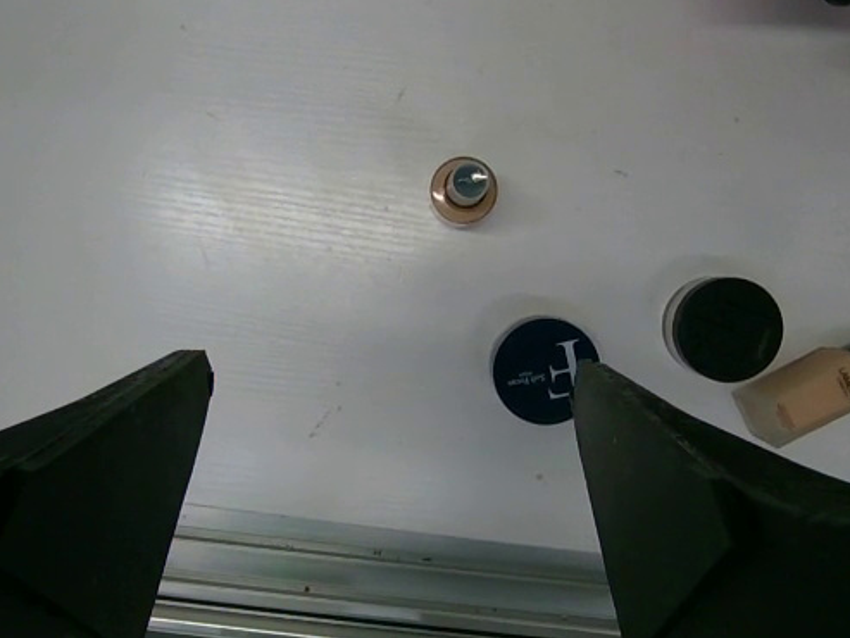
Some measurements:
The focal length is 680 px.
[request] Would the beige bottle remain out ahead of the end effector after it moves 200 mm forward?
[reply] no
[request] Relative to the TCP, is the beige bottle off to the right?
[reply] yes
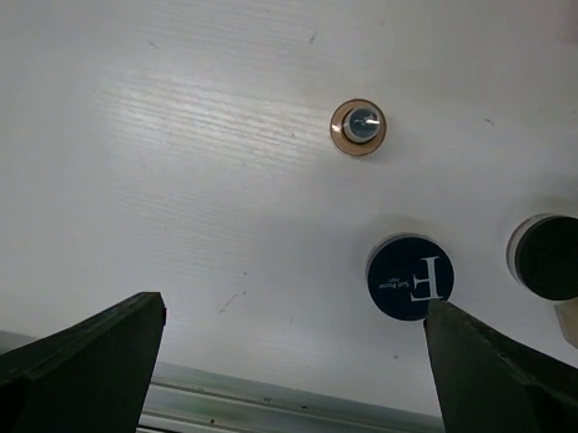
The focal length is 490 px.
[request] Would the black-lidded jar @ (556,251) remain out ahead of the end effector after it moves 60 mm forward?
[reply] yes
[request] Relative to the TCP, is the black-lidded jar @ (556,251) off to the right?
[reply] yes
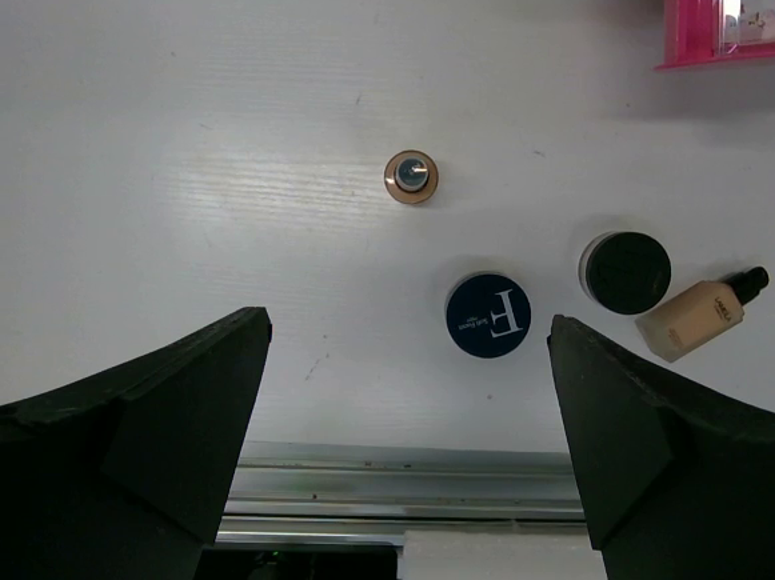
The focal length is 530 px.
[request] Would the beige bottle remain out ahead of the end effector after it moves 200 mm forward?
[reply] no
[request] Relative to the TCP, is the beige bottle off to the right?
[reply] yes
